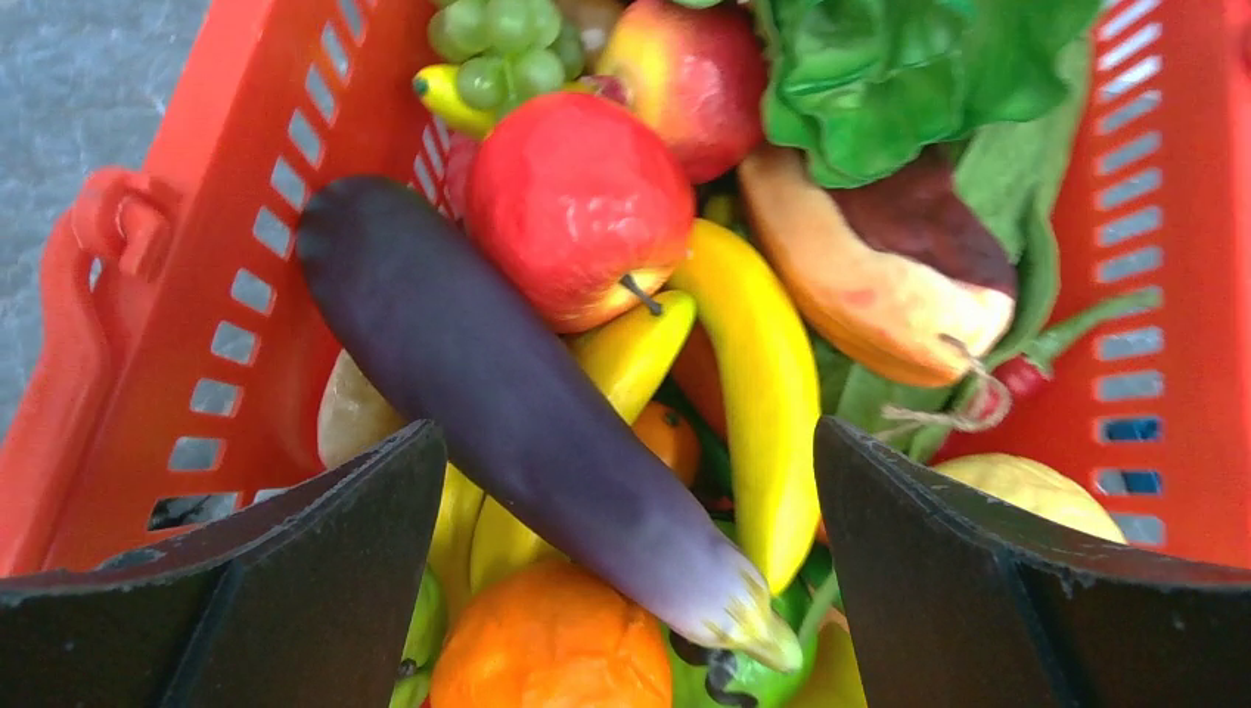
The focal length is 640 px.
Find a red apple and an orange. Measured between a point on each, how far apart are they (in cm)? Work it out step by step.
Red apple: at (580, 210), depth ~ 19.6 cm
Orange: at (553, 645), depth ~ 17.1 cm
Offset across the image ~ 12.3 cm
Depth offset = 19.6 - 17.1 = 2.5 cm
Total distance = sqrt(offset across the image**2 + depth offset**2) = sqrt(12.3**2 + 2.5**2) = 12.6 cm
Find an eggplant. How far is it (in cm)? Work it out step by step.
Location: (453, 347)
Edges: (318, 194), (720, 647)
Apparent size = sqrt((720 - 318)**2 + (647 - 194)**2) = 606 px
Real size ~ 18.0 cm
Distance = focal length * real size / apparent size = 640 * 18.0 / 606 = 19.0 cm
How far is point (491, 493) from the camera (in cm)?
18.2
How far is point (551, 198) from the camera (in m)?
0.194
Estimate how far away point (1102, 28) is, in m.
0.271
